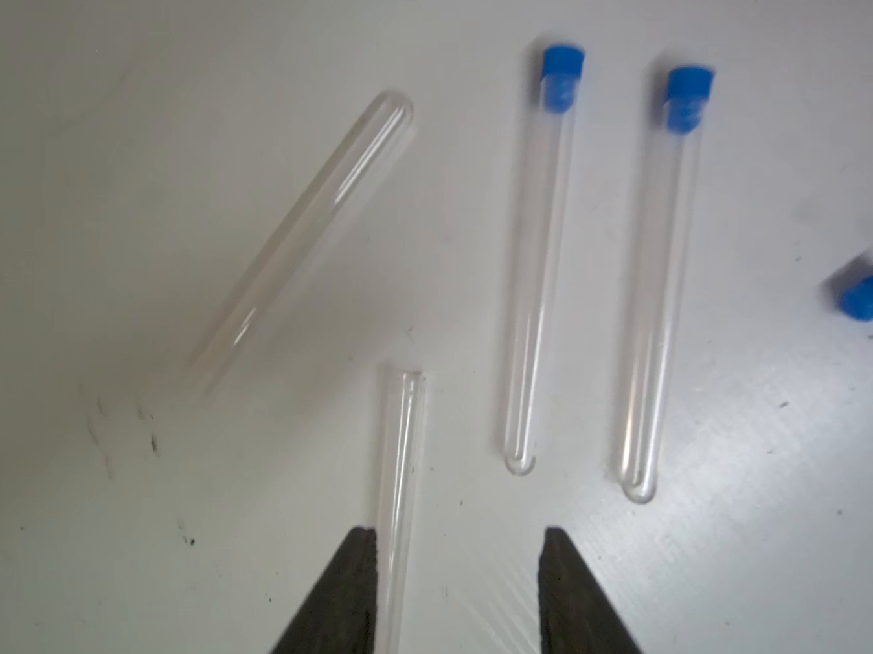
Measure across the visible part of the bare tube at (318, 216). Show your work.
Actual span: about 15.3 cm
Edge pixels: (191, 386), (407, 99)
Span in the image = sqrt((407 - 191)^2 + (386 - 99)^2) = 359 px
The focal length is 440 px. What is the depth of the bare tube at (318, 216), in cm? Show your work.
Depth = focal length * actual span / span in the image = 440 * 15.3 / 359 = 18.8 cm
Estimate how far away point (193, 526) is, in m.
0.196
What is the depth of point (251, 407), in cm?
19.3
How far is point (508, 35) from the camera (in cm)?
18.2
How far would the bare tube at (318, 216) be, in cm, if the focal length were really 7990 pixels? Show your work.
Depth = focal length * actual span / span in the image = 7990 * 15.3 / 359 = 340.5 cm
